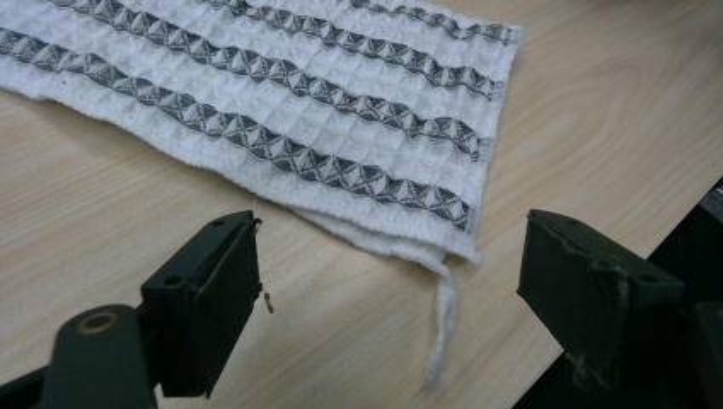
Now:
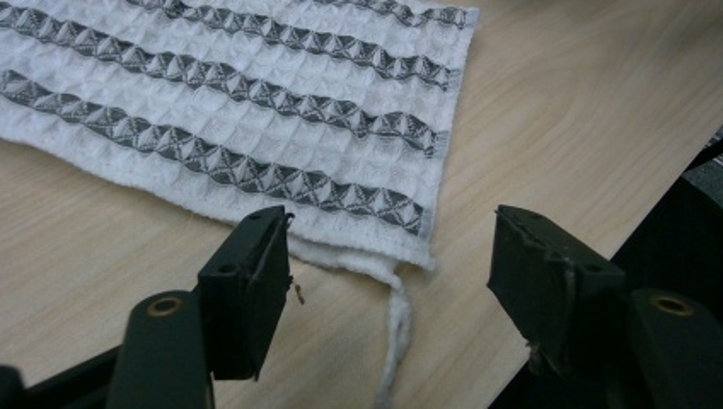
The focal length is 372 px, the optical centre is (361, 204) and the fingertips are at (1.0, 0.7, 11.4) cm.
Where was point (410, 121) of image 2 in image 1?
[458, 126]
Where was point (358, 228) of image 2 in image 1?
[411, 220]
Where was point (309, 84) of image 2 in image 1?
[364, 85]
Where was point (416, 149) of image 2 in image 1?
[464, 152]
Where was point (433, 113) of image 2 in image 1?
[479, 120]
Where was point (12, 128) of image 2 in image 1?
[95, 106]
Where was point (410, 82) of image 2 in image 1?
[457, 90]
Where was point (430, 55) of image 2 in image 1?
[476, 67]
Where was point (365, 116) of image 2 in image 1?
[416, 119]
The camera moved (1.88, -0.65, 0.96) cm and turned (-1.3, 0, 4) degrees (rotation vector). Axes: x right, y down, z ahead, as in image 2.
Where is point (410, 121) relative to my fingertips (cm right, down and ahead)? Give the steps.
In image 1: (458, 126)
Lens distortion: small
With the camera's turn undone = (458, 126) rotated by (1.3, 0, -4) degrees = (453, 111)
Disparity in x = 453 - 410 = 43 px
Pixels from centre = 453 - 361 = 92 px
Depth = (focal length * move right - pixels from centre * move ahead) / disparity = (372 * 1.88 - 92 * 0.96) / 43 = (699.36 - 88.32) / 43 = 611.04 / 43 = 14.2 cm
Right of the camera = (x - centre x) * depth / focal length = (410 - 361) * 14.2 / 372 = 1.9 cm
Down from the camera = (y - centre y) * depth / focal length = (121 - 204) * 14.2 / 372 = -3.2 cm
From the fingertips = (right, down, depth) - fingertips = (1.9, -3.2, 14.2) - (1.0, 0.7, 11.4) = (0.9, -3.9, 2.8) cm
Between the fingers? no
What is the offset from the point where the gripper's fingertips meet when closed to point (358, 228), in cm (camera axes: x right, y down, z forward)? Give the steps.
In image 1: (411, 220)
Lens distortion: small
With the camera's turn undone = (411, 220) rotated by (1.3, 0, -4) degrees = (412, 208)
Disparity in x = 412 - 358 = 54 px
Pixels from centre = 412 - 361 = 51 px
Depth = (focal length * move right - pixels from centre * move ahead) / disparity = (372 * 1.88 - 51 * 0.96) / 54 = (699.36 - 48.96) / 54 = 650.4 / 54 = 12.0 cm
Right of the camera = (x - centre x) * depth / focal length = (358 - 361) * 12.0 / 372 = -0.1 cm
Down from the camera = (y - centre y) * depth / focal length = (228 - 204) * 12.0 / 372 = 0.8 cm
From the fingertips = (right, down, depth) - fingertips = (-0.1, 0.8, 12.0) - (1.0, 0.7, 11.4) = (-1.1, 0.1, 0.6) cm
Between the fingers? maybe
